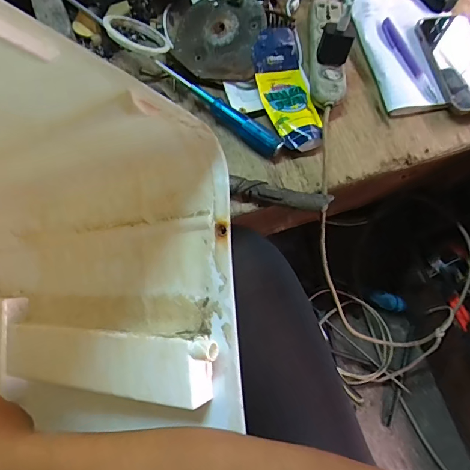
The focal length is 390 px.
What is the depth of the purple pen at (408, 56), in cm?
52.3
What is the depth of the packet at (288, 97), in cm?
50.1
